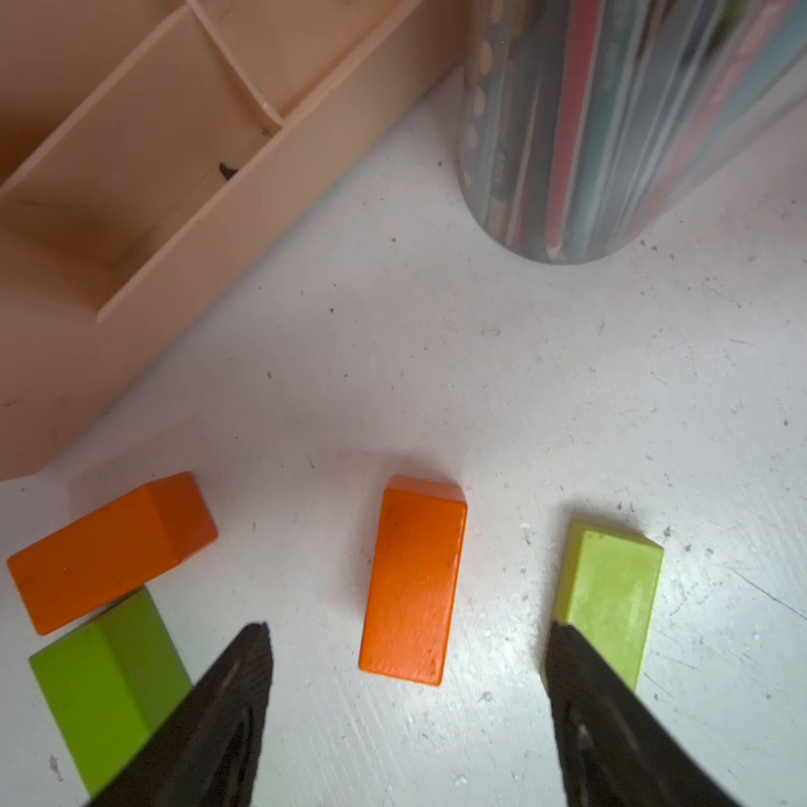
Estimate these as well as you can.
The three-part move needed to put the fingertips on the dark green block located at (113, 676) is 102 mm left, 66 mm down and 38 mm forward.
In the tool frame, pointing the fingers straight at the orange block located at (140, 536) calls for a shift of 93 mm left and 25 mm down.
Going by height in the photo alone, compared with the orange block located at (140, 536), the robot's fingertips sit lower.
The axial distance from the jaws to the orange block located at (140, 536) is 59 mm.
